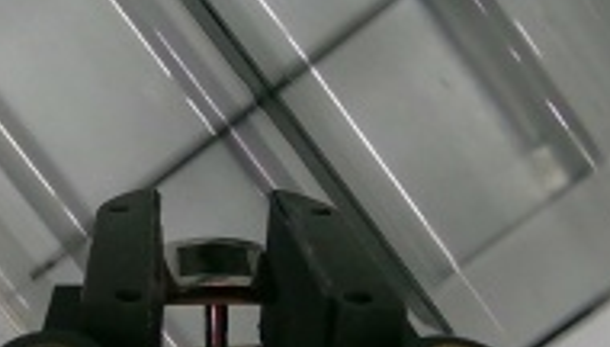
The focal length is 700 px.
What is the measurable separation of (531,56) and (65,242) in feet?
0.372

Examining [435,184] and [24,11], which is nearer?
[24,11]

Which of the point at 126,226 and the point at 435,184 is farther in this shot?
the point at 435,184

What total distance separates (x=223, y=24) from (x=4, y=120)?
5.4 centimetres

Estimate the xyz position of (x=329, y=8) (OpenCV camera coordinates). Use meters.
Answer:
(0.004, -0.036, 0.162)

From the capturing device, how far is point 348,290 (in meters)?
0.077

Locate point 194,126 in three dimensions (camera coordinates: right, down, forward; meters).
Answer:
(-0.025, -0.011, 0.159)

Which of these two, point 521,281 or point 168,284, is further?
point 521,281

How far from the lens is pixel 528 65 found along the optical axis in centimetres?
17.2

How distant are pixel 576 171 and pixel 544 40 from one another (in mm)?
31

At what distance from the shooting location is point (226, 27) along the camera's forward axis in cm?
15.8

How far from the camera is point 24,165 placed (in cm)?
15.2

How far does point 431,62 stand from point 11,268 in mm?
107

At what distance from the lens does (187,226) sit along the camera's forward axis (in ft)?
0.525

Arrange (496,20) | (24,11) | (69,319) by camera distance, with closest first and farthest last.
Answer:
(69,319) → (24,11) → (496,20)

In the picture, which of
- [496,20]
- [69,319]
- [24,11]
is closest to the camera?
[69,319]

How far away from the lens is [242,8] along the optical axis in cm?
15.9

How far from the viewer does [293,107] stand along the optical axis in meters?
0.163

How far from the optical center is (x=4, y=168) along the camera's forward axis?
0.151 meters

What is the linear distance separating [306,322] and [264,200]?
0.083 m

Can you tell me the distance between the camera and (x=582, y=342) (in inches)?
7.12

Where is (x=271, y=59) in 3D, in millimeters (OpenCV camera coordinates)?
(-8, -25, 161)
